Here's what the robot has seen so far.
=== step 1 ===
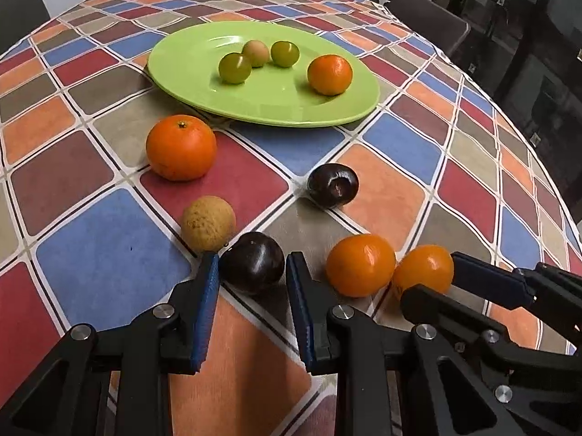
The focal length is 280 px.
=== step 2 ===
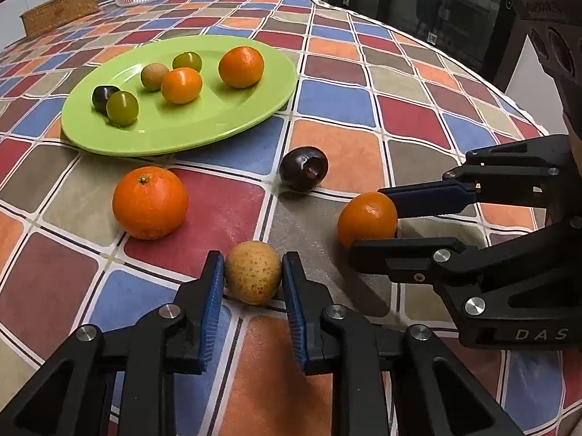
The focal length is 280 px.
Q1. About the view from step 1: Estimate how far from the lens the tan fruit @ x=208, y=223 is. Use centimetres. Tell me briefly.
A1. Estimated at 12.1 cm.

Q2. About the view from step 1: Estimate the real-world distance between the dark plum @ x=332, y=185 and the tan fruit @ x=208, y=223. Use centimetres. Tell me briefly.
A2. Best guess: 7.0 cm.

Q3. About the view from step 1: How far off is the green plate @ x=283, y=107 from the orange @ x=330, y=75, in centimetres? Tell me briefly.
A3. My estimate is 5.6 cm.

